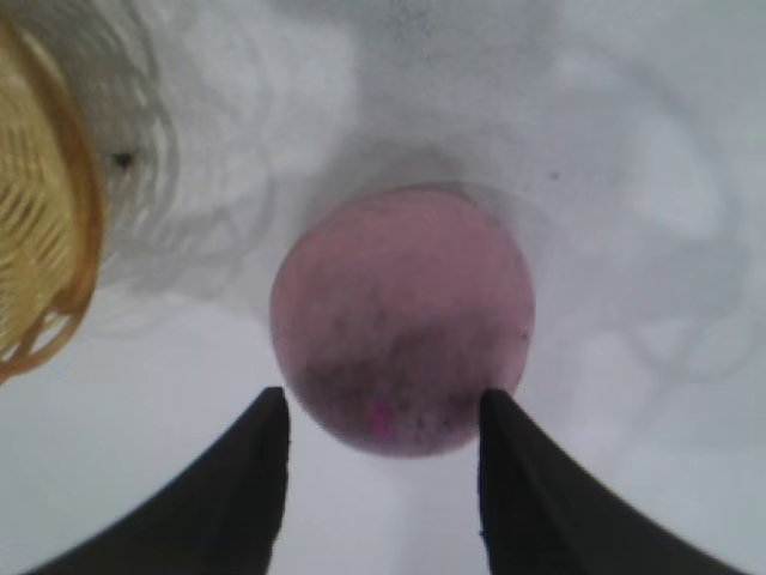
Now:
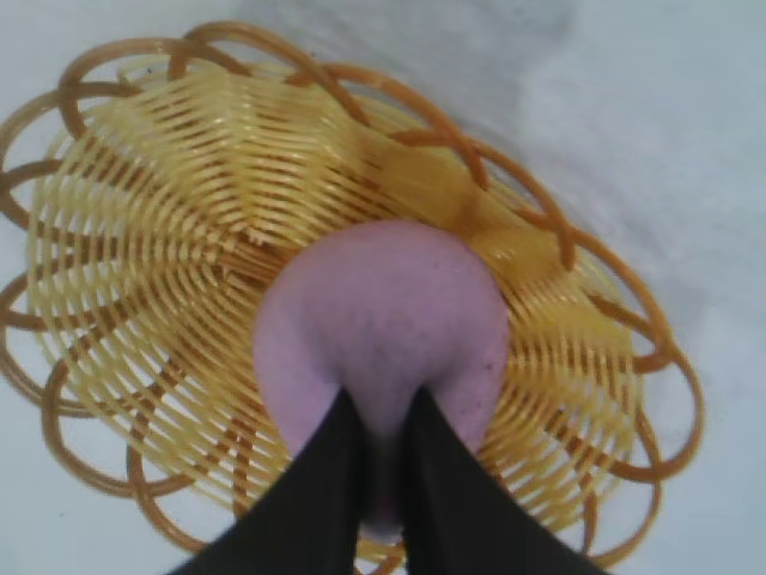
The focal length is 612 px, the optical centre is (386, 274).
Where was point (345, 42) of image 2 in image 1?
out of view
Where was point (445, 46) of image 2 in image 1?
out of view
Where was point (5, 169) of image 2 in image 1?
out of view
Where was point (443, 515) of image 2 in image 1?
on the gripper
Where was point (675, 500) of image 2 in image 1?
[279, 224]
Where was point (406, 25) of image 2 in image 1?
out of view
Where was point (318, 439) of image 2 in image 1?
on the gripper
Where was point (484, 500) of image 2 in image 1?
on the gripper
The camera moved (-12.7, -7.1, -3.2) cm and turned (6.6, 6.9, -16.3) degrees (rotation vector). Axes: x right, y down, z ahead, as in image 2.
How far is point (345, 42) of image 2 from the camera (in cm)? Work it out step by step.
In image 1: out of view, so can't triangulate
Depth by eye ≈ 14.9 cm
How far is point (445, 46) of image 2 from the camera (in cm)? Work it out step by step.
In image 1: out of view, so can't triangulate
Depth by eye ≈ 14.8 cm
